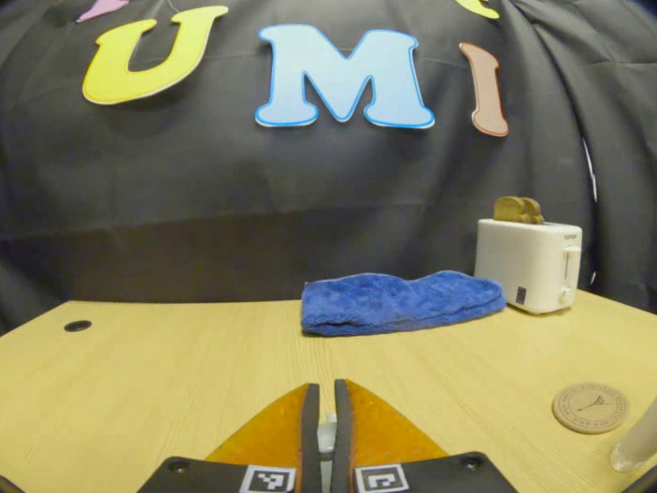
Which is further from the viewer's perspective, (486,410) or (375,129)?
(375,129)

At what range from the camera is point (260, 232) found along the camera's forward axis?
540 mm

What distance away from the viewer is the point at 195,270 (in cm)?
53.3

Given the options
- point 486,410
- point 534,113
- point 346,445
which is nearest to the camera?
point 346,445

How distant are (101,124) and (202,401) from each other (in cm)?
61.2

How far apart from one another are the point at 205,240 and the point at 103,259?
0.239 metres

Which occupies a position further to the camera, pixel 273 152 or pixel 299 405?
pixel 273 152

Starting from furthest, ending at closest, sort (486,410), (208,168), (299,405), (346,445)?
(208,168)
(486,410)
(299,405)
(346,445)

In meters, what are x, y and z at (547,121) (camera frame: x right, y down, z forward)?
(0.647, -0.428, 0.632)

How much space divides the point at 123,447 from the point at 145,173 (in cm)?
51.8

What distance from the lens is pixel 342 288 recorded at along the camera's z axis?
54.3cm

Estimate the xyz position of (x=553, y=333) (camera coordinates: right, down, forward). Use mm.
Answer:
(340, 143, 336)

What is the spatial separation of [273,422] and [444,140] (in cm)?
65.6

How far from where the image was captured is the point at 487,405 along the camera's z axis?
8.39 inches

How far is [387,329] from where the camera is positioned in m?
0.412

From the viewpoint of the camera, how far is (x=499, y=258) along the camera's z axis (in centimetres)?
49.9

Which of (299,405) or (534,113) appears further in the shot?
(534,113)

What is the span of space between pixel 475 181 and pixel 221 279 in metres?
0.593

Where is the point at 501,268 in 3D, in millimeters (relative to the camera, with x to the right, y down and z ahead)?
(326, 45, 493)

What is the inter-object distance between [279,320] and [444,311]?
0.267 metres

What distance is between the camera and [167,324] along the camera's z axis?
0.442 meters

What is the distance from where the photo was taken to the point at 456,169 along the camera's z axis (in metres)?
0.597

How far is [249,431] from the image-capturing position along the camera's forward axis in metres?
0.088
